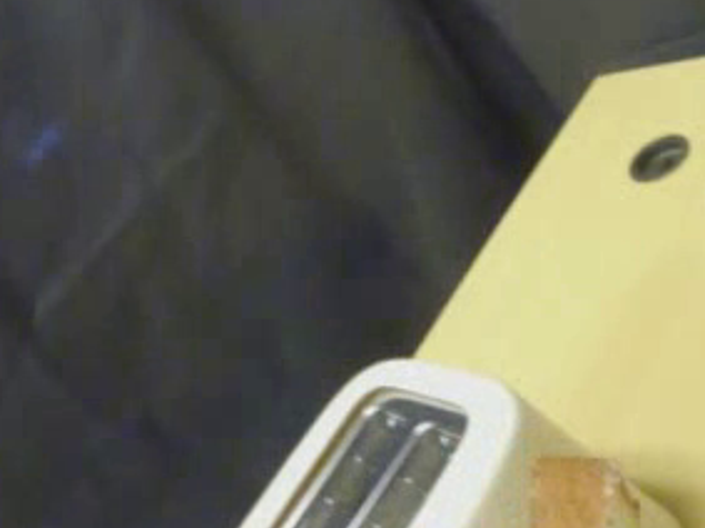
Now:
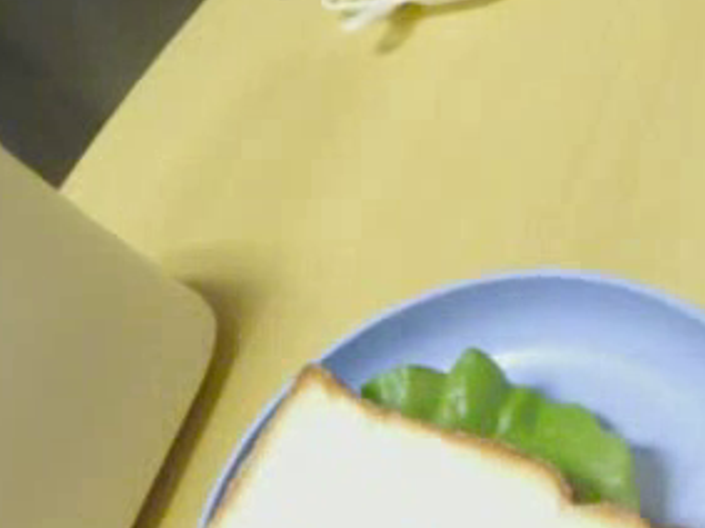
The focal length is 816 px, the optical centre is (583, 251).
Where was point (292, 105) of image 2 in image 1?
[702, 314]
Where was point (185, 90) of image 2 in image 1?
[557, 271]
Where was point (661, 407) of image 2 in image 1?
out of view
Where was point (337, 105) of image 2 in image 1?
out of view
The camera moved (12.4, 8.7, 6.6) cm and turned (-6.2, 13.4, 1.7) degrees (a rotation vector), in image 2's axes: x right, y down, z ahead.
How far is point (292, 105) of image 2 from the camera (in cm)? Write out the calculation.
In image 1: (702, 314)
Lens distortion: too large to triangulate
Estimated depth ≈ 45.0 cm
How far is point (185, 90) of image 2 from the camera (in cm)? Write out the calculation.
In image 1: (557, 271)
Lens distortion: too large to triangulate
Estimated depth ≈ 53.4 cm
